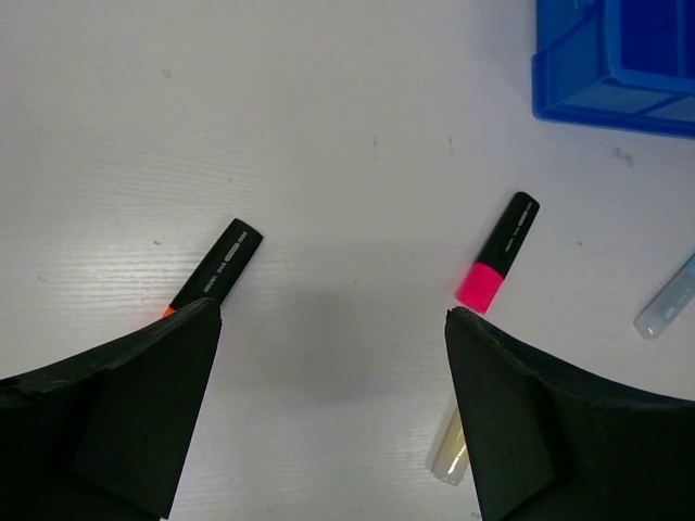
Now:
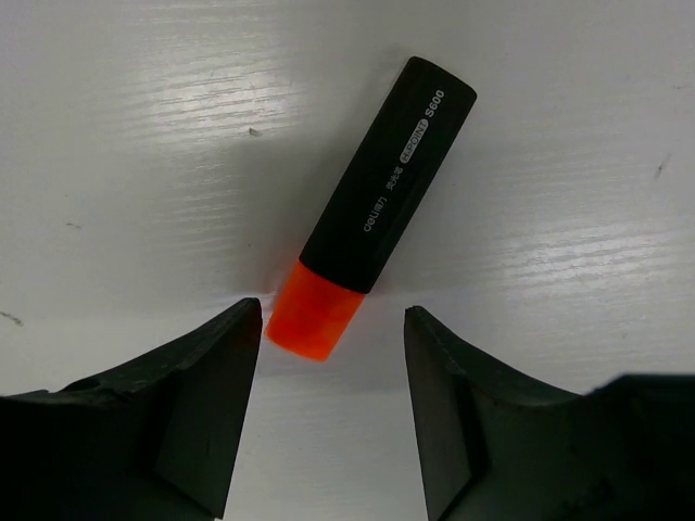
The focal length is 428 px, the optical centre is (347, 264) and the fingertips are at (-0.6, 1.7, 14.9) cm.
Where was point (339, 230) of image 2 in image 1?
[191, 290]
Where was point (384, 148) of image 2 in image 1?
[218, 254]
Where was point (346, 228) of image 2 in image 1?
[195, 290]
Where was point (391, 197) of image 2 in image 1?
[220, 276]
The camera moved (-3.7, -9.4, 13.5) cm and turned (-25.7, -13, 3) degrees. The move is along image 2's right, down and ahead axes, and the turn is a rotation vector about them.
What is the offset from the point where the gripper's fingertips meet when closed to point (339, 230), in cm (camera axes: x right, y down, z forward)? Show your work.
Match in image 1: (191, 290)
Lens distortion: small
Corrected for the turn = (191, 290) rotated by (25.7, 13, -3) degrees = (285, 99)
Shift in y = 99 − 230 = -131 px
Pixels from centre = 99 − 264 = -165 px
Depth = (focal length × move down − pixels from centre × move ahead) ÷ shift = (428 × (-9.4) − (-165) × 13.5) ÷ (-131) = (-4023.2 − (-2227.5)) ÷ (-131) = -1795.7 ÷ (-131) = 13.7 cm
Right of the camera = (x − centre x) × depth ÷ focal length = (339 − 347) × 13.7 ÷ 428 = -0.3 cm
Down from the camera = (y − centre y) × depth ÷ focal length = (230 − 264) × 13.7 ÷ 428 = -1.1 cm
Offset = (right, down, depth) − fingertips = (-0.3, -1.1, 13.7) − (-0.6, 1.7, 14.9) = (0.3, -2.8, -1.2) cm
Between the fingers? no
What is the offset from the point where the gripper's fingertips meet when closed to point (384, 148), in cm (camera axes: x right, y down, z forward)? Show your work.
Match in image 1: (218, 254)
Lens distortion: small
Corrected for the turn = (218, 254) rotated by (25.7, 13, -3) degrees = (306, 55)
Shift in y = 55 − 148 = -93 px
Pixels from centre = 55 − 264 = -209 px
Depth = (focal length × move down − pixels from centre × move ahead) ÷ shift = (428 × (-9.4) − (-209) × 13.5) ÷ (-93) = (-4023.2 − (-2821.5)) ÷ (-93) = -1201.7 ÷ (-93) = 12.9 cm
Right of the camera = (x − centre x) × depth ÷ focal length = (384 − 347) × 12.9 ÷ 428 = 1.1 cm
Down from the camera = (y − centre y) × depth ÷ focal length = (148 − 264) × 12.9 ÷ 428 = -3.5 cm
Offset = (right, down, depth) − fingertips = (1.1, -3.5, 12.9) − (-0.6, 1.7, 14.9) = (1.7, -5.2, -2.0) cm
Between the fingers? no
